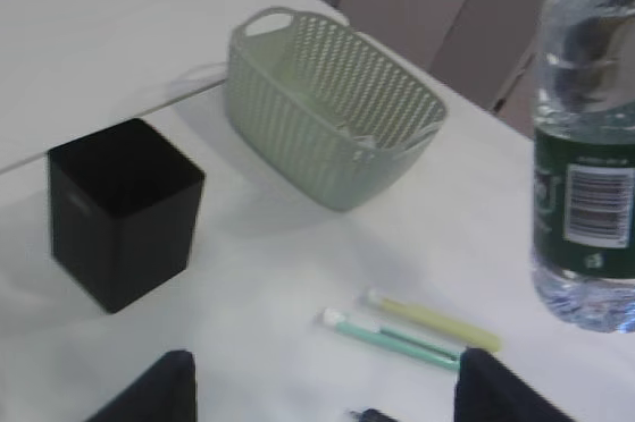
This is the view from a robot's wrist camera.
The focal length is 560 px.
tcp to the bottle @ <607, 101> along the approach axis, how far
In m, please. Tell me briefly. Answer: About 0.107m, forward only.
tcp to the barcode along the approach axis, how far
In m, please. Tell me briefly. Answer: About 0.108m, forward only.
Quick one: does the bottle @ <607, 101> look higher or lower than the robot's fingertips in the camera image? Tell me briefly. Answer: The bottle @ <607, 101> is higher in the camera image.
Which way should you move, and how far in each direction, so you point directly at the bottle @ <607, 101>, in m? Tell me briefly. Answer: Needs 0.102m right and 0.047m up to point at the bottle @ <607, 101>.
